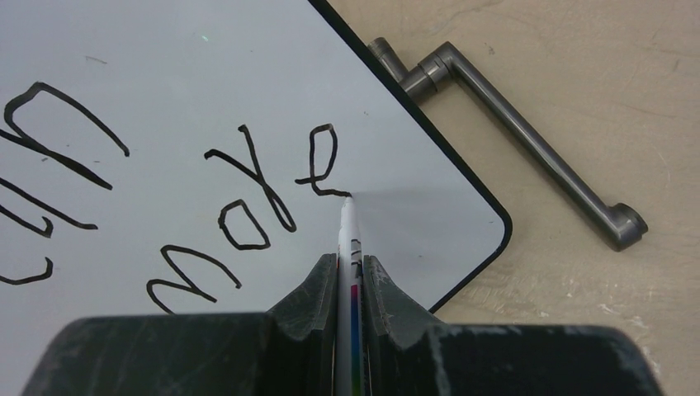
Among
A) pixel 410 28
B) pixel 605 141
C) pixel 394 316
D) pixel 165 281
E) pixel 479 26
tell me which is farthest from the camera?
pixel 410 28

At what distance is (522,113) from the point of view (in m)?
0.272

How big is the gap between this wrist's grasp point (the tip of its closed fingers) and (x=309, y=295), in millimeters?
54

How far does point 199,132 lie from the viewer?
0.155m

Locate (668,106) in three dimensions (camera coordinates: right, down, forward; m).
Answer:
(0.211, -0.066, 0.240)

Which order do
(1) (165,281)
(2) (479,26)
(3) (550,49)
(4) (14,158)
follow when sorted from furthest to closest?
(2) (479,26) > (3) (550,49) > (1) (165,281) > (4) (14,158)

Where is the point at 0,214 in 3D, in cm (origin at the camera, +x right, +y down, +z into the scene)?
(-15.5, 0.5, 15.4)

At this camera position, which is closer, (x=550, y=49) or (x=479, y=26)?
(x=550, y=49)

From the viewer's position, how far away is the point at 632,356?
32 mm

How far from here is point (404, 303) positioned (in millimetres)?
93

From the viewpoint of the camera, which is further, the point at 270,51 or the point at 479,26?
the point at 479,26

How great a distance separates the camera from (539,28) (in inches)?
10.93

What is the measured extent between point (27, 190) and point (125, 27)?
0.276 feet

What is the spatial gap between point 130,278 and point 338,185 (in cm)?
11.7

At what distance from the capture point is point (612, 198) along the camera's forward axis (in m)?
0.244

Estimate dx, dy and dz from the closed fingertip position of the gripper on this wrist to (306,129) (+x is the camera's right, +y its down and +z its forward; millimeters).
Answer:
(-21, -60, 17)

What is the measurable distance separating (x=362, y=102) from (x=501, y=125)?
0.517 feet

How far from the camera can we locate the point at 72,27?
126 millimetres

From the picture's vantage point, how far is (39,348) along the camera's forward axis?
0.193 meters

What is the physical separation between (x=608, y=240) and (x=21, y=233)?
32.0cm

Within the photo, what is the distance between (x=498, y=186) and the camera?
0.890 ft

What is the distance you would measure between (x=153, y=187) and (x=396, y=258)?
0.449 ft

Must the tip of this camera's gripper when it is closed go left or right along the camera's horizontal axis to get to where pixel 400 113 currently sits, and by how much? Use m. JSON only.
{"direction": "right", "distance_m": 0.023}

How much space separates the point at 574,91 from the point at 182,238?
11.03 inches

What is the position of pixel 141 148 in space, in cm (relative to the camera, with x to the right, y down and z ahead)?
(-9.3, -2.3, 15.3)

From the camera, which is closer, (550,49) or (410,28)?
(550,49)

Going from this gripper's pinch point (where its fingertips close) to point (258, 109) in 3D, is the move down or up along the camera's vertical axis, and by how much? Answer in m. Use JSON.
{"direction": "up", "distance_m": 0.067}
